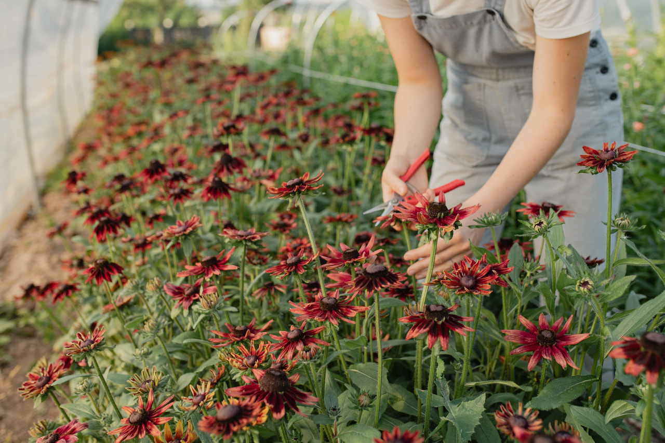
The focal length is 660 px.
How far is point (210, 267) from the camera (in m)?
0.987
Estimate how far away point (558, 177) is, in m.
1.311
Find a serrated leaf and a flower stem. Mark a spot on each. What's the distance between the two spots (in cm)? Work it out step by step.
Serrated leaf: pixel (561, 392), depth ≈ 83.9 cm
Flower stem: pixel (380, 358), depth ≈ 79.1 cm
Difference across the image ≈ 24.1 cm
Depth difference = 83.9 - 79.1 = 4.8 cm
Total distance = √(difference across the image² + depth difference²) = √(24.1² + 4.8²) = 24.6 cm
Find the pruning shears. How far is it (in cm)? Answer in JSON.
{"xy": [411, 188], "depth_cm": 113.1}
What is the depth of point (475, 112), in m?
1.391
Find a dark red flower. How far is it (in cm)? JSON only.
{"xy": [274, 392], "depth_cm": 72.7}
